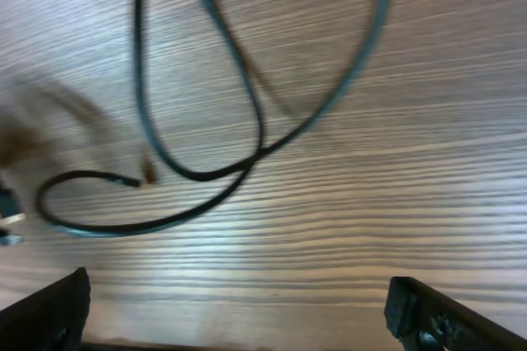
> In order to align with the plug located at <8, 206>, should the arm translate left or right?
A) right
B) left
B) left
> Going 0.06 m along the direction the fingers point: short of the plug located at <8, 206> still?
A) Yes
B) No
A) Yes
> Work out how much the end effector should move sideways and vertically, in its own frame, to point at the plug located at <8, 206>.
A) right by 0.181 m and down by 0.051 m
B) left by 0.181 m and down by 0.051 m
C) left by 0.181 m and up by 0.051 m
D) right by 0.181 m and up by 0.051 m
B) left by 0.181 m and down by 0.051 m
